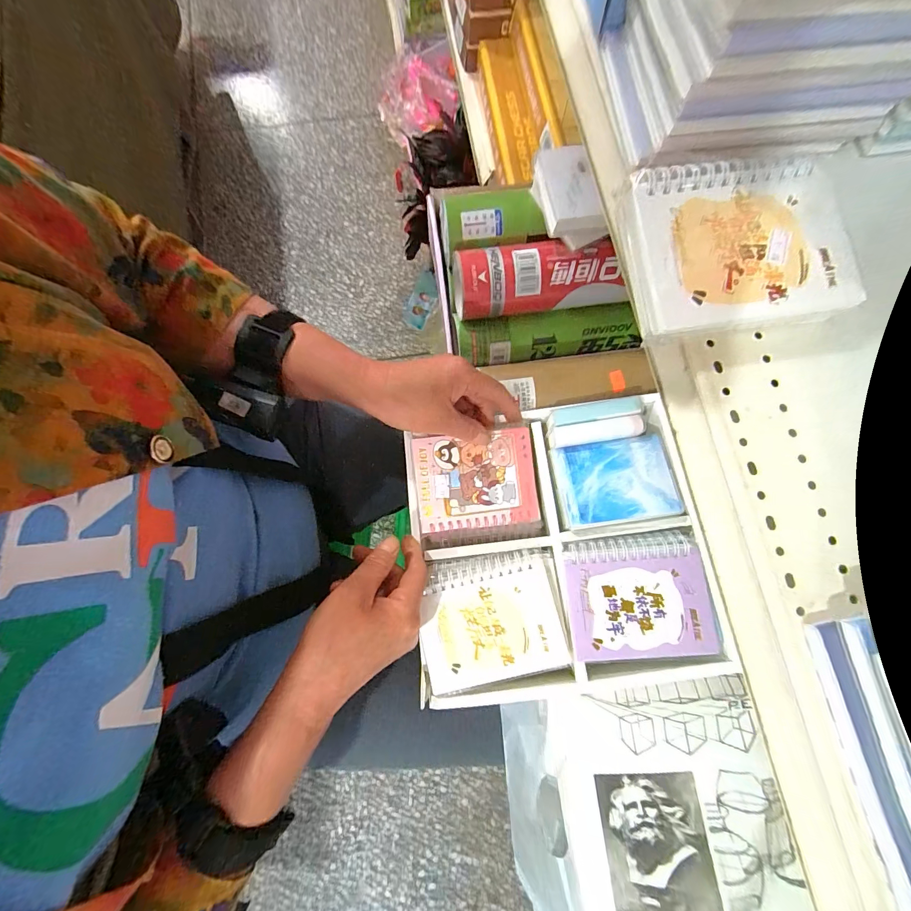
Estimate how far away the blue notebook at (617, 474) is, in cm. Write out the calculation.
Opposite edges: (557, 494), (673, 472)
True span ≈ 10.9 cm
Span in pixels = sqrt((673 - 557)^2 + (494 - 472)^2) = 118 px
Focal length ≈ 380 px
Depth = focal length * true span / span in pixels = 380 * 10.9 / 118 = 35.1 cm
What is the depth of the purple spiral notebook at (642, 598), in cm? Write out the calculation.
Opposite edges: (566, 599), (712, 599)
True span ≈ 12.4 cm
Span in pixels = 712 - 566 = 146 px
Depth = focal length * true span / span in pixels = 380 * 12.4 / 146 = 32.3 cm
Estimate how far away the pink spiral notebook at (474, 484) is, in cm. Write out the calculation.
Opposite edges: (412, 489), (535, 474)
True span ≈ 11.6 cm
Span in pixels = sqrt((535 - 412)^2 + (489 - 474)^2) = 124 px
Depth = focal length * true span / span in pixels = 380 * 11.6 / 124 = 35.5 cm
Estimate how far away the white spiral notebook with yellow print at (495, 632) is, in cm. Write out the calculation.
Opposite edges: (419, 646), (561, 612)
True span ≈ 12.2 cm
Span in pixels = sqrt((561 - 419)^2 + (646 - 612)^2) = 146 px
Depth = focal length * true span / span in pixels = 380 * 12.2 / 146 = 31.8 cm
